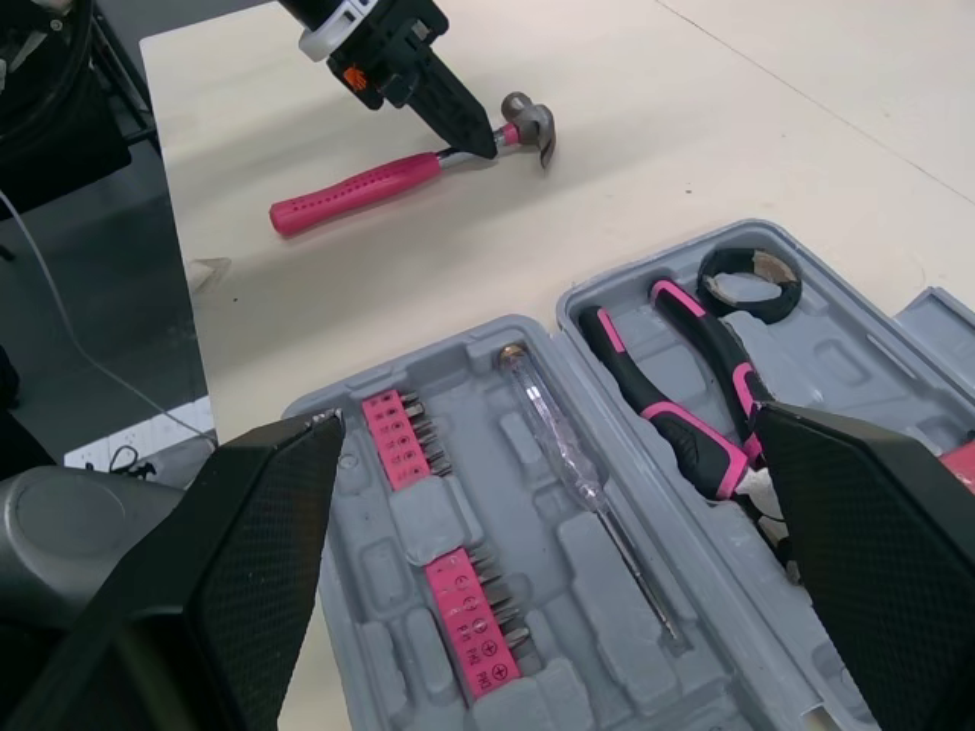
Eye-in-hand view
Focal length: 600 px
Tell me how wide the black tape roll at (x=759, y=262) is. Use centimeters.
4.5 cm
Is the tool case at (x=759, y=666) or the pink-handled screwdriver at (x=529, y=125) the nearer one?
It's the tool case.
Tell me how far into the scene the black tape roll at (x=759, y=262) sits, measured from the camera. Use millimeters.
It's roughly 284 mm from the lens.
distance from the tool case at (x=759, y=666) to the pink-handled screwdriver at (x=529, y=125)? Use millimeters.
309 mm
